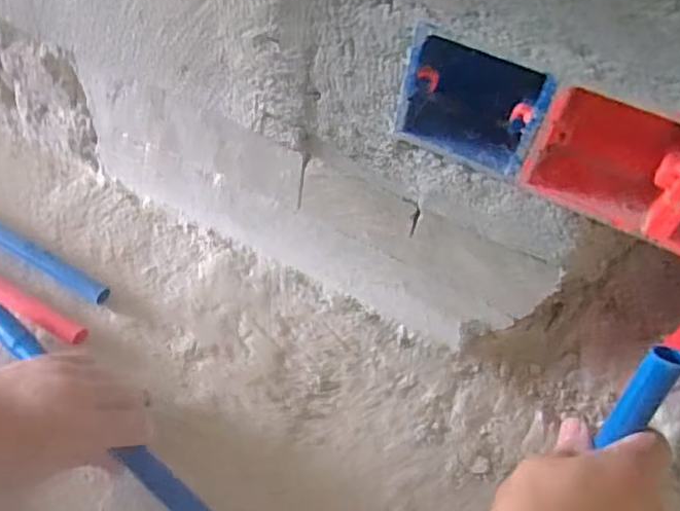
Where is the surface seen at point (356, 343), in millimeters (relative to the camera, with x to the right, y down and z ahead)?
(15, 80, 555)

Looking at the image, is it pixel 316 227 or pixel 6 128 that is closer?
pixel 316 227

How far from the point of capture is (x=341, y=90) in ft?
1.370

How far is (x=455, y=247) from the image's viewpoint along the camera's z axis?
466 mm

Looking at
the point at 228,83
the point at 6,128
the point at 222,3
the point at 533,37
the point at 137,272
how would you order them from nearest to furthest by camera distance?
the point at 533,37, the point at 222,3, the point at 228,83, the point at 137,272, the point at 6,128

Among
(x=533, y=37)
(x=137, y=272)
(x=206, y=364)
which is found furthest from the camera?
(x=137, y=272)

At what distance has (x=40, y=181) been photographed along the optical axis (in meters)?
0.647

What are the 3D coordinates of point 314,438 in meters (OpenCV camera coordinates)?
(-0.021, 0.149, 0.495)

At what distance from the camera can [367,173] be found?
46.2 cm

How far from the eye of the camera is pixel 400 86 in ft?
1.295

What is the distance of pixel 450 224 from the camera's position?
45.2 cm

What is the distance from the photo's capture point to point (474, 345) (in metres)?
0.548

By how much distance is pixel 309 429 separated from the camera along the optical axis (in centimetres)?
50.0

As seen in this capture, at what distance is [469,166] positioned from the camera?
409 millimetres

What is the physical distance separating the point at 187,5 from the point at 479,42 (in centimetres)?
20.8

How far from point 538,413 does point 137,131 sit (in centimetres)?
43.9

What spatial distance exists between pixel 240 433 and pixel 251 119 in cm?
24.8

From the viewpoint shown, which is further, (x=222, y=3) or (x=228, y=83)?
(x=228, y=83)

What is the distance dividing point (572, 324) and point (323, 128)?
0.856 ft

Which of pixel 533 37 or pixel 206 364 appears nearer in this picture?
pixel 533 37

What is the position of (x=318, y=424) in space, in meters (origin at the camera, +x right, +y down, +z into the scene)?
(-0.018, 0.139, 0.503)

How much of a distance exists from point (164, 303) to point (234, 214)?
106 mm

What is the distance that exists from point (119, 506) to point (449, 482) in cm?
25.3
